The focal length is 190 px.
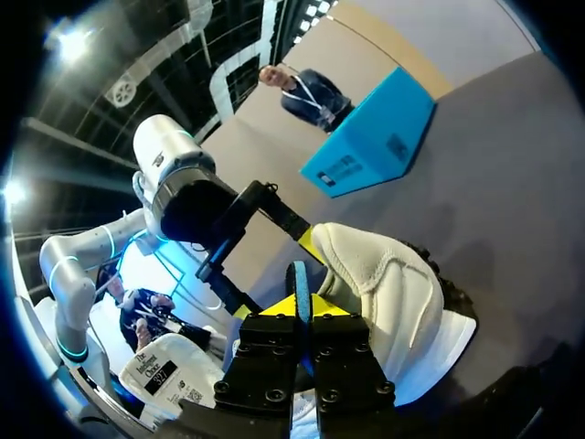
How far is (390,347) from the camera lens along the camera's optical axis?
0.071 meters

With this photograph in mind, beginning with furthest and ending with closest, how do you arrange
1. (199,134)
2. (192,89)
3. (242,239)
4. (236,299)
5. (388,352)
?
(199,134) → (192,89) → (242,239) → (236,299) → (388,352)

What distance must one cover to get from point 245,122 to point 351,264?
212.7 cm

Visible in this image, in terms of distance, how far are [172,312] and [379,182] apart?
75.18 inches

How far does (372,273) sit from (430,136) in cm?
36.4

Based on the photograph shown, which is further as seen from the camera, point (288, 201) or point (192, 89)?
point (192, 89)

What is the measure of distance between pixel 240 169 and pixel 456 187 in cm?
182.7

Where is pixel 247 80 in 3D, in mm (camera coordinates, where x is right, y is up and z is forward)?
(-1739, 4336, 4370)

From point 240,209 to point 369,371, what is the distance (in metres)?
0.174

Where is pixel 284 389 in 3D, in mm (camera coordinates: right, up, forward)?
(-7, -54, 46)

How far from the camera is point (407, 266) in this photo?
86 millimetres

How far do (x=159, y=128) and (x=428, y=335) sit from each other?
1.247 feet

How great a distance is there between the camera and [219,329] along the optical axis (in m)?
1.465

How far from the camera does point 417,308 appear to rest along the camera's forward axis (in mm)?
76

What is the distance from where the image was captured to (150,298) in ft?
3.219

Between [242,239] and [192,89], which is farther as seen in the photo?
[192,89]

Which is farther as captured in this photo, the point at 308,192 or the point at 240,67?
the point at 240,67

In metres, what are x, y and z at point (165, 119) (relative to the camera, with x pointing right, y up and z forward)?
(-0.234, 0.177, 0.223)

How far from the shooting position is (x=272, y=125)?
5.848 ft

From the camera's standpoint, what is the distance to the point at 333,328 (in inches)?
2.84

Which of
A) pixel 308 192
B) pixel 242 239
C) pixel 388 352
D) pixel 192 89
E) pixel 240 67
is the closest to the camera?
pixel 388 352

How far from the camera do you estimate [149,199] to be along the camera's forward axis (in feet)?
0.688

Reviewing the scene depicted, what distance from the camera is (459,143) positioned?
205 mm
